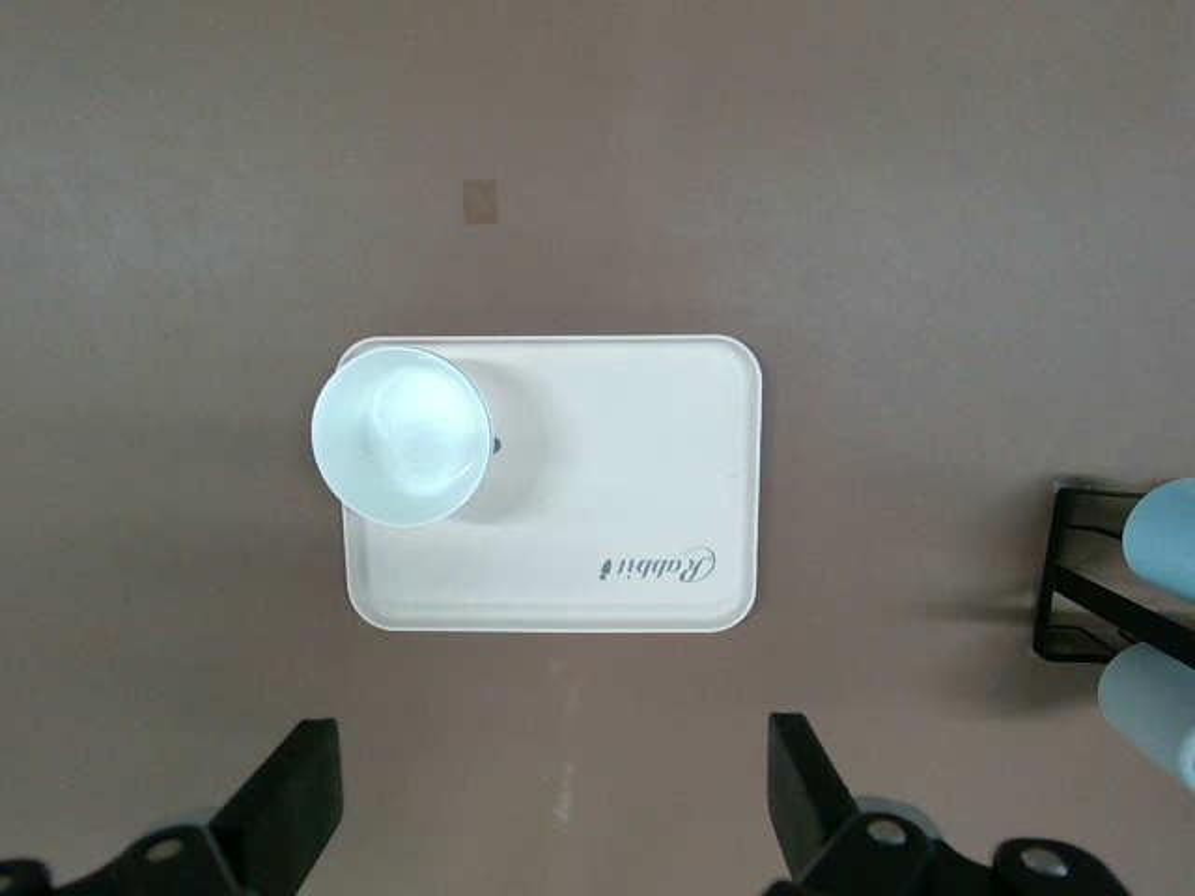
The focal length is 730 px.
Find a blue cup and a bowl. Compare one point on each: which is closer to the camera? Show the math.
Blue cup: at (1166, 534), depth ≈ 43.0 cm
Bowl: at (404, 434), depth ≈ 51.7 cm
Compare the depths: 43.0 < 51.7
Closer to the camera: blue cup
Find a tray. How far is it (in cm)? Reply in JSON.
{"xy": [618, 503], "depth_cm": 53.5}
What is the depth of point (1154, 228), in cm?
49.6
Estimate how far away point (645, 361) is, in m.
0.518
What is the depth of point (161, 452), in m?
0.539
